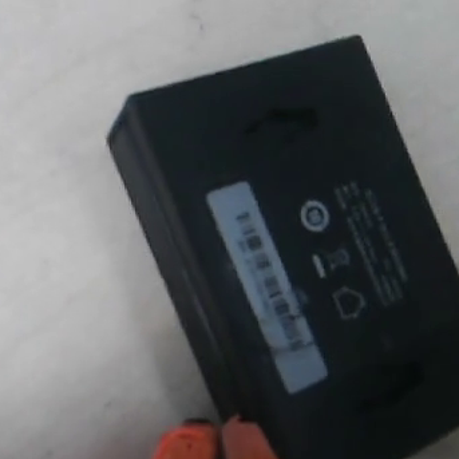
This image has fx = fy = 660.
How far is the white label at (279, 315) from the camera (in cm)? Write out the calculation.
Real size ~ 3.9 cm
Edge pixels: (225, 187), (309, 386)
Apparent size = sqrt((309 - 225)**2 + (386 - 187)**2) = 216 px
Depth = focal length * real size / apparent size = 660 * 3.9 / 216 = 11.9 cm
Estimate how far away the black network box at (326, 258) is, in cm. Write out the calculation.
Real size ~ 5.5 cm
Edge pixels: (180, 319), (433, 214)
Apparent size = sqrt((433 - 180)**2 + (319 - 214)**2) = 274 px
Depth = focal length * real size / apparent size = 660 * 5.5 / 274 = 13.2 cm
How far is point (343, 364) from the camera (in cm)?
12.2
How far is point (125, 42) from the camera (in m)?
0.143
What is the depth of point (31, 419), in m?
0.127
